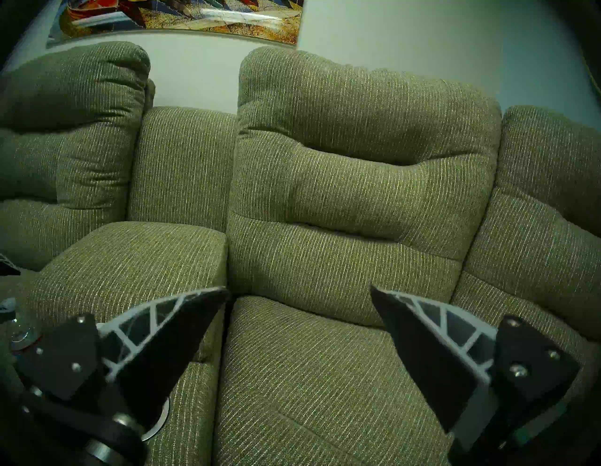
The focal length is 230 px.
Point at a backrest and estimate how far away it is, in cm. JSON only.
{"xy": [362, 182], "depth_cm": 53.0}
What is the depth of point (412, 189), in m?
0.50
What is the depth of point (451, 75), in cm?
96.6
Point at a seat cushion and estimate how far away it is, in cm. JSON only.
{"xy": [316, 389], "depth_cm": 35.3}
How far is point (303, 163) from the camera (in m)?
0.56
